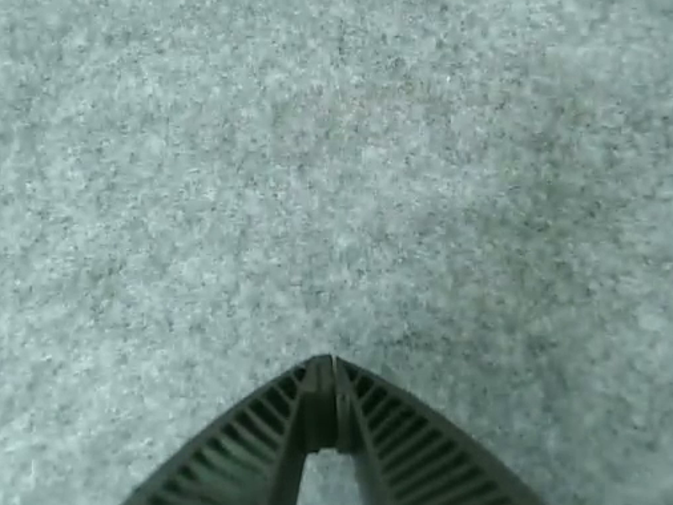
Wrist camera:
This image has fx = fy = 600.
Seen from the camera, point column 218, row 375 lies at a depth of 15.3 cm.
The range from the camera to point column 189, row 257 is 15.9 cm.
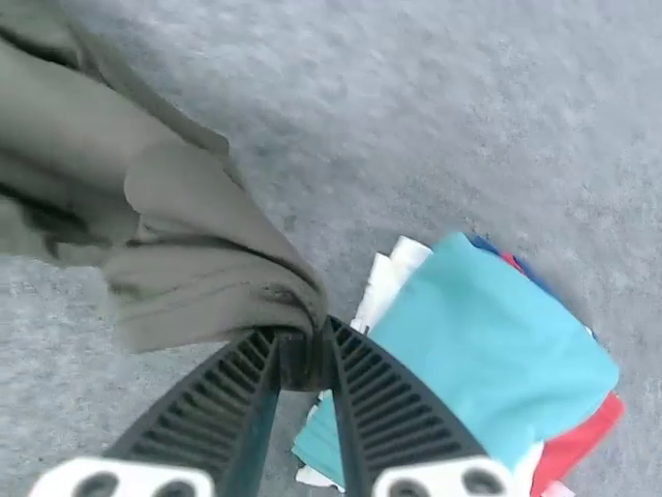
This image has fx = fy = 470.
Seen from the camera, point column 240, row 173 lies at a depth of 29.9 cm.
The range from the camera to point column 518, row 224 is 36.3 cm.
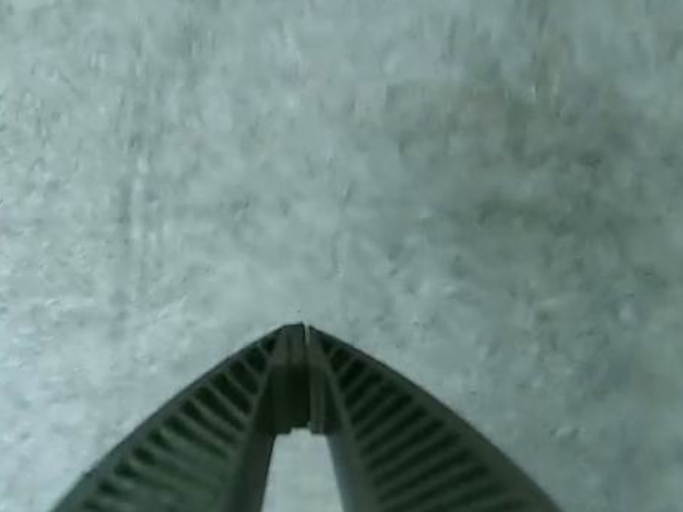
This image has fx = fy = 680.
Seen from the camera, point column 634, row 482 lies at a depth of 25.3 cm.
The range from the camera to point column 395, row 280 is 23.8 cm.
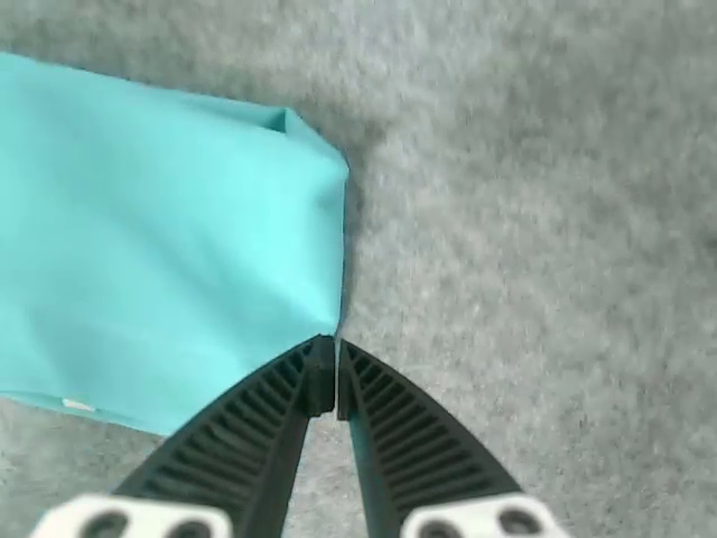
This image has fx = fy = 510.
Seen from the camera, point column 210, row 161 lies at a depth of 20.4 cm.
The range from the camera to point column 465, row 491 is 8.1 cm.
